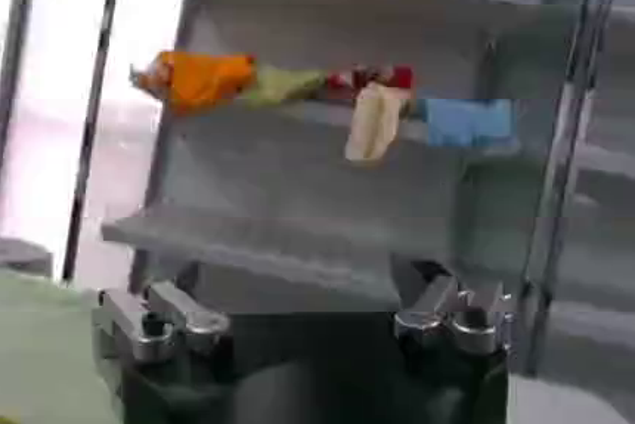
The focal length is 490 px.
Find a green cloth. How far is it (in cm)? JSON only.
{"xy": [282, 84], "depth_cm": 108.8}
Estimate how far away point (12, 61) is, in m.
1.797
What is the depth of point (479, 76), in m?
1.411
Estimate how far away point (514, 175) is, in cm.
121.4
